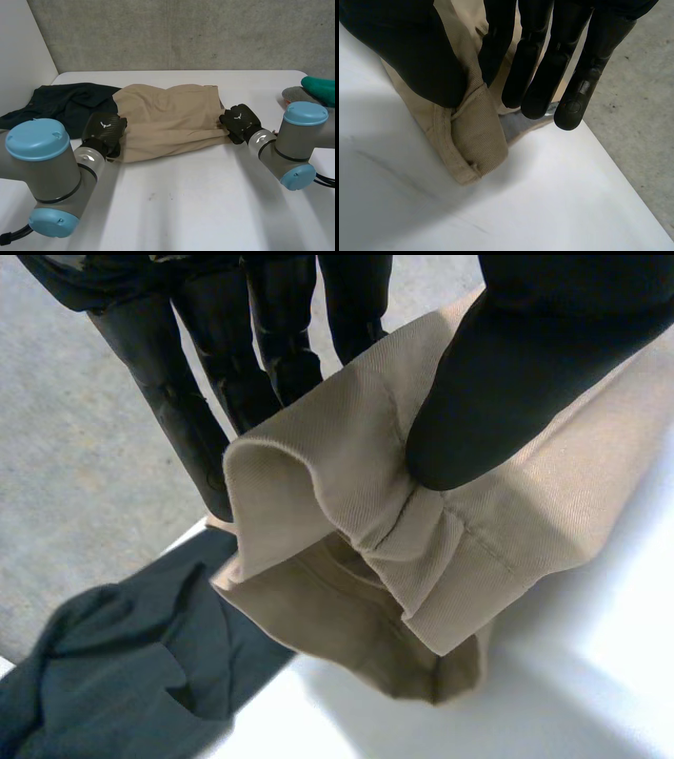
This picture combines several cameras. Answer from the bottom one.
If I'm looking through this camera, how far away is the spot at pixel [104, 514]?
Estimated at 61.0 cm.
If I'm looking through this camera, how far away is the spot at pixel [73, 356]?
Estimated at 55.4 cm.
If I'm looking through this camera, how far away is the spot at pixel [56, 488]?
Estimated at 57.8 cm.
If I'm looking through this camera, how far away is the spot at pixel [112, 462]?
Estimated at 59.9 cm.
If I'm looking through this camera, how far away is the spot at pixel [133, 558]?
Estimated at 63.8 cm.
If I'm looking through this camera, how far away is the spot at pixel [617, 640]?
Estimated at 17.4 cm.
